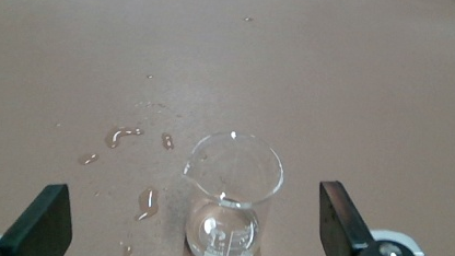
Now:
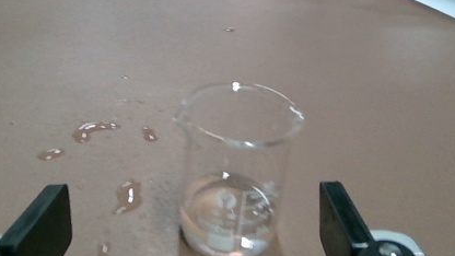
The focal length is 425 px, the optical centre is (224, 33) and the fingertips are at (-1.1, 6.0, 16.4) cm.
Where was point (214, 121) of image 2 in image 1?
[213, 168]
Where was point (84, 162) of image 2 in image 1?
[114, 168]
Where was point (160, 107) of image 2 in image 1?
[178, 112]
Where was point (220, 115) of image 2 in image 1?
[218, 162]
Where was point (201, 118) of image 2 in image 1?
[203, 165]
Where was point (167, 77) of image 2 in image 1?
[187, 77]
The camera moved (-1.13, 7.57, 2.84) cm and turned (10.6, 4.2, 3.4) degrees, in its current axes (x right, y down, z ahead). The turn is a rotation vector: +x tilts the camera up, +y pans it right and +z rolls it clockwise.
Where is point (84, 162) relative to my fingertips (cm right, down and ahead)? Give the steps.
In image 1: (114, 168)
Lens distortion: small
Without the rotation = (114, 168) rotated by (-10.6, -4.2, -3.4) degrees = (81, 274)
Shift in y = 274 - 162 = 112 px
Pixels from centre = 274 - 33 = 241 px
Depth = (focal length * move down - pixels from centre * move ahead) / shift = (425 * 7.57 - 241 * 2.84) / 112 = (3217.25 - 684.44) / 112 = 2532.81 / 112 = 22.6 cm
Right of the camera = (x - centre x) * depth / focal length = (84 - 224) * 22.6 / 425 = -7.4 cm
Down from the camera = (y - centre y) * depth / focal length = (162 - 33) * 22.6 / 425 = 6.9 cm
Offset = (right, down, depth) - fingertips = (-7.4, 6.9, 22.6) - (-1.1, 6.0, 16.4) = (-6.3, 0.9, 6.2) cm
Between the fingers? no
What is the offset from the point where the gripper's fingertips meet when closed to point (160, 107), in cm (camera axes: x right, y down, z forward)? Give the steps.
In image 1: (178, 112)
Lens distortion: small
Without the rotation = (178, 112) rotated by (-10.6, -4.2, -3.4) degrees = (150, 202)
Shift in y = 202 - 107 = 95 px
Pixels from centre = 202 - 33 = 169 px
Depth = (focal length * move down - pixels from centre * move ahead) / shift = (425 * 7.57 - 169 * 2.84) / 95 = (3217.25 - 479.96) / 95 = 2737.29 / 95 = 28.8 cm
Right of the camera = (x - centre x) * depth / focal length = (160 - 224) * 28.8 / 425 = -4.3 cm
Down from the camera = (y - centre y) * depth / focal length = (107 - 33) * 28.8 / 425 = 5.0 cm
Offset = (right, down, depth) - fingertips = (-4.3, 5.0, 28.8) - (-1.1, 6.0, 16.4) = (-3.2, -1.0, 12.4) cm
Between the fingers? no
